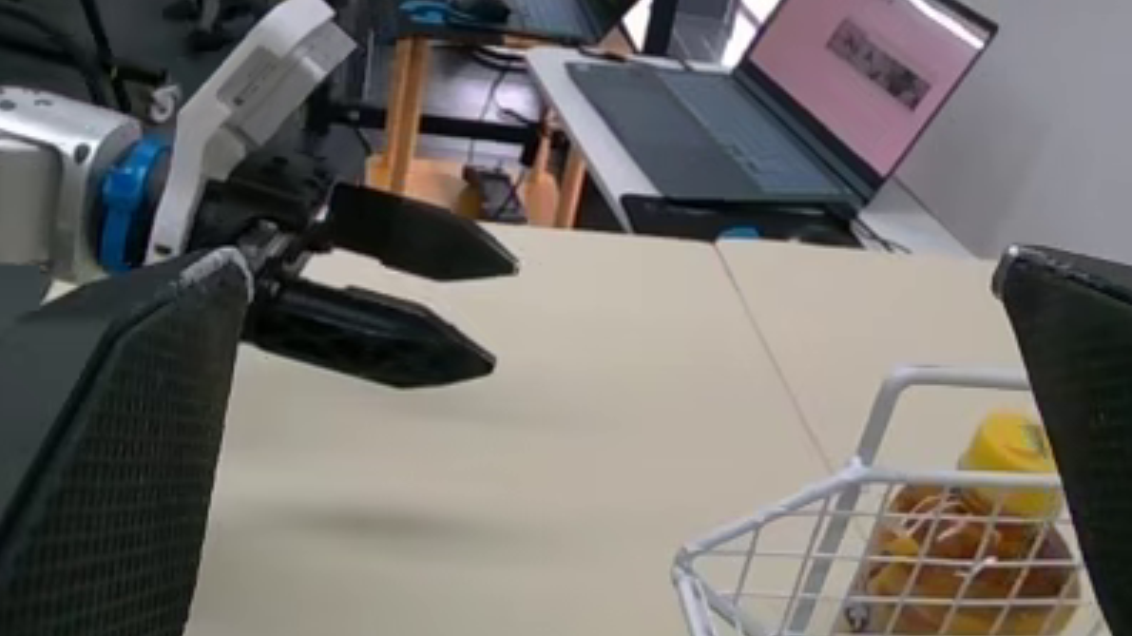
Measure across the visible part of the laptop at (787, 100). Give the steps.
Actual span ≈ 36.1 cm
Opposite edges: (648, 172), (965, 9)
Apparent span = √((965 − 648)² + (172 − 9)²) = 356 px
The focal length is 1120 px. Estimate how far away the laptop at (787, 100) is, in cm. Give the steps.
Distance = focal length × actual span ÷ apparent span = 1120 × 36.1 ÷ 356 = 113.6 cm
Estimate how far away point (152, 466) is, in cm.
7.9
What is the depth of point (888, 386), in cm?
21.9
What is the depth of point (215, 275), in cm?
9.4
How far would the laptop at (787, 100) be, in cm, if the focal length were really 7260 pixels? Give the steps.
Distance = focal length × actual span ÷ apparent span = 7260 × 36.1 ÷ 356 = 736.2 cm
